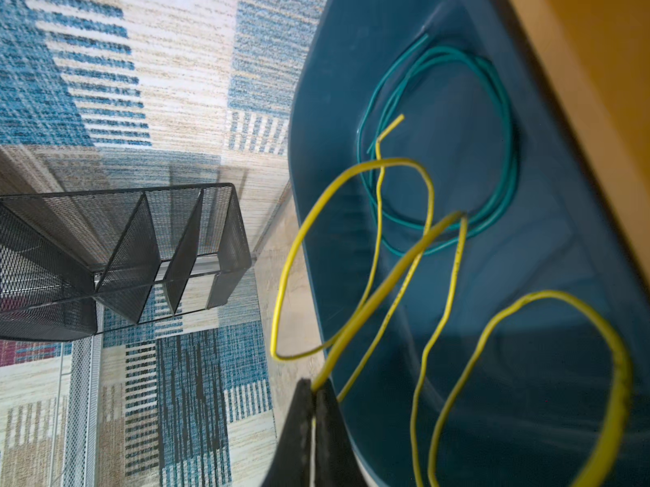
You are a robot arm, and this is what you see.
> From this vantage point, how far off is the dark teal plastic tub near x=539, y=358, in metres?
0.134 metres
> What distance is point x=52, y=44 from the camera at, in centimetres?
21.1 centimetres
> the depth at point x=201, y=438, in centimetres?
62.0 centimetres
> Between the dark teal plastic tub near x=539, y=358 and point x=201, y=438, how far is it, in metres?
0.721 metres
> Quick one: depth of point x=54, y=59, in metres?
0.221 metres
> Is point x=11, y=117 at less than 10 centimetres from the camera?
no
